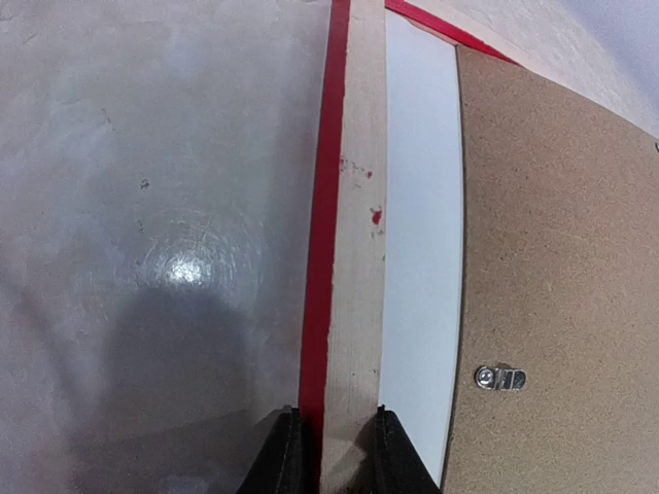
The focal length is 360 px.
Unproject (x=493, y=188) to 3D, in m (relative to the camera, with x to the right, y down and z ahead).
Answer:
(0.064, -0.023, 0.132)

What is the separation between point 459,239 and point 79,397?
0.128m

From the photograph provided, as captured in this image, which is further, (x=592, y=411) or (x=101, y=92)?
(x=592, y=411)

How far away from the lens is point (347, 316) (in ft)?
0.287

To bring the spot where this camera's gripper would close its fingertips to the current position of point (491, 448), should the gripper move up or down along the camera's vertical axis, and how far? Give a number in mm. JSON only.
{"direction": "down", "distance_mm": 22}

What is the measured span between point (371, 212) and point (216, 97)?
62mm

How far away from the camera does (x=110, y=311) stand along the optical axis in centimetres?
8.3

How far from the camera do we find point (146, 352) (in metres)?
0.085

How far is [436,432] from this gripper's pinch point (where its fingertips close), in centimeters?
3.6

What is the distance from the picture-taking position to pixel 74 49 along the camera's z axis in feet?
0.292

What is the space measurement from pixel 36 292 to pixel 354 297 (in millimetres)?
87

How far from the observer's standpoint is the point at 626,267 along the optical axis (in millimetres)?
150

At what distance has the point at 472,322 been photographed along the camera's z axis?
0.379 feet

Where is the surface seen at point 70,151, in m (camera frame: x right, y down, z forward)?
(-0.076, -0.028, 0.085)

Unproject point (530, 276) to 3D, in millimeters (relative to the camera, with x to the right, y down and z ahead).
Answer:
(79, 11, 128)

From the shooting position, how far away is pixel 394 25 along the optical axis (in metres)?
0.133

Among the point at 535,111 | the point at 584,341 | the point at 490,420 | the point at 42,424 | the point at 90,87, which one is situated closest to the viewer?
the point at 42,424

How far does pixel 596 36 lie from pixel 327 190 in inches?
17.67

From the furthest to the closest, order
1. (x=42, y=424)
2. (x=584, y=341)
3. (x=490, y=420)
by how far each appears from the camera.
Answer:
1. (x=584, y=341)
2. (x=490, y=420)
3. (x=42, y=424)

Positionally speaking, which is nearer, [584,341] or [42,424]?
[42,424]

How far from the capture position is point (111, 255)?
8.6 centimetres

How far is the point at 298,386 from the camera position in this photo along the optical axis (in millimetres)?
99

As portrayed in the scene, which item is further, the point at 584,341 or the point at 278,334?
the point at 584,341

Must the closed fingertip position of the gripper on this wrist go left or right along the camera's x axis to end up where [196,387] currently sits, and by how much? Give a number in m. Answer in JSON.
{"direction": "left", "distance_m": 0.037}

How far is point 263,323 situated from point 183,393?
0.030 m

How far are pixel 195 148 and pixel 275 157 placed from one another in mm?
25

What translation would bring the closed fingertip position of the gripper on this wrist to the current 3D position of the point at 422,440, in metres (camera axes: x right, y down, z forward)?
(0.028, 0.011, 0.009)
